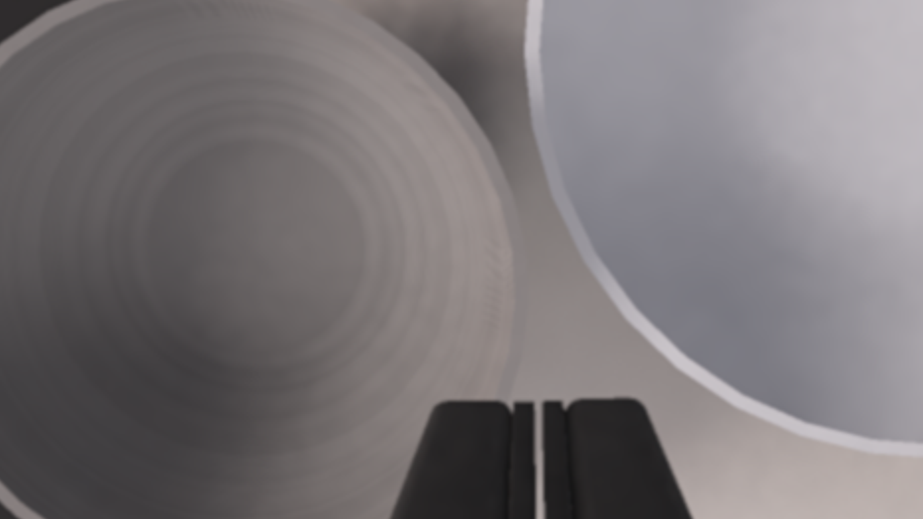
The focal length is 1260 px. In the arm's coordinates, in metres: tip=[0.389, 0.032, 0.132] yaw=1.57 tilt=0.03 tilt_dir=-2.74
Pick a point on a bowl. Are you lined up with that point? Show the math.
Bowl: pixel (206, 276)
Going straight down, the gripper lands at: (542, 161)
Error right in the image ~ -0.081 m
Error up in the image ~ -0.026 m
Image right, in the arm's axes = (cos(yaw), sin(yaw)) = (cos(1.57), sin(1.57)) = (0.001, 1.000)
Image up, in the arm's axes = (-sin(yaw), cos(yaw)) = (-1.000, 0.001)
Move = error right * image right + error up * image up = -0.081 * (0.001, 1.000) + (-0.026) * (-1.000, 0.001) = (0.026, -0.081) m
Target = tip + move = (0.389, 0.032) + (0.026, -0.081) = (0.415, -0.049) m
Length of the move = sqrt(0.026**2 + (-0.081)**2) = 0.085 m
Lined up (within 0.02 m)? 0.085 >= 0.02, so no
